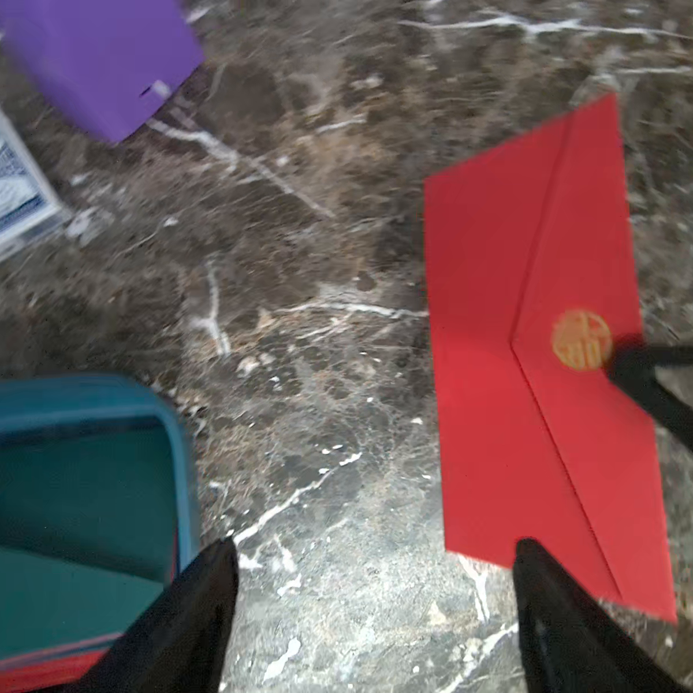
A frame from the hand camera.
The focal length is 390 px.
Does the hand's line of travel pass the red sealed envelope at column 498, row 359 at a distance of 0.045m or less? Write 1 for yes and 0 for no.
0
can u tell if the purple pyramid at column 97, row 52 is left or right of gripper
left
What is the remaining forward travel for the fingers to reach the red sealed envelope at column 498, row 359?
about 12.2cm
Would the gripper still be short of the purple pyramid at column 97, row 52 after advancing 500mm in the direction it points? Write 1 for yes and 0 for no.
0
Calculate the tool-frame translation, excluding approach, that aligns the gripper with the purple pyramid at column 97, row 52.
left: 17.3cm, up: 12.8cm
